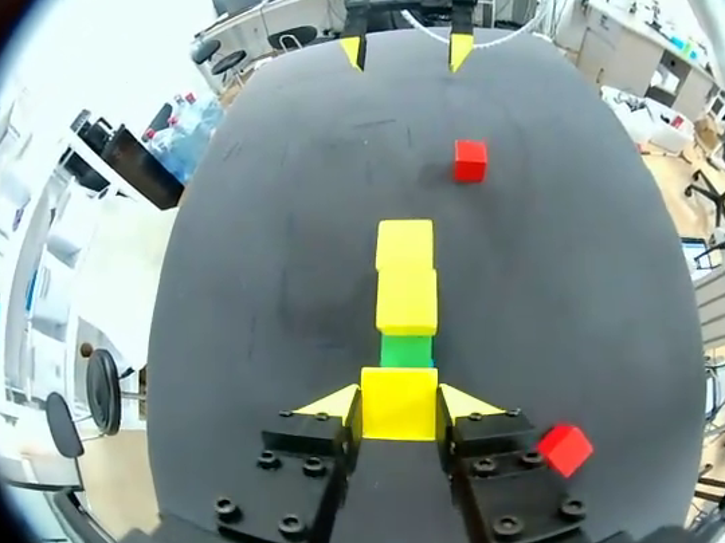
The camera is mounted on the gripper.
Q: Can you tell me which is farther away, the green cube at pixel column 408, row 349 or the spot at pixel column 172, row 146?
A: the spot at pixel column 172, row 146
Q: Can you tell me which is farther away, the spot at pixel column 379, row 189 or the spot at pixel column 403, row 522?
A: the spot at pixel column 379, row 189
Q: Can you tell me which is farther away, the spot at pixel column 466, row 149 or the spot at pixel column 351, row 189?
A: the spot at pixel column 351, row 189
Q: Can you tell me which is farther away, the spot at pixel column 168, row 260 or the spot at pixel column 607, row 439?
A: the spot at pixel column 168, row 260
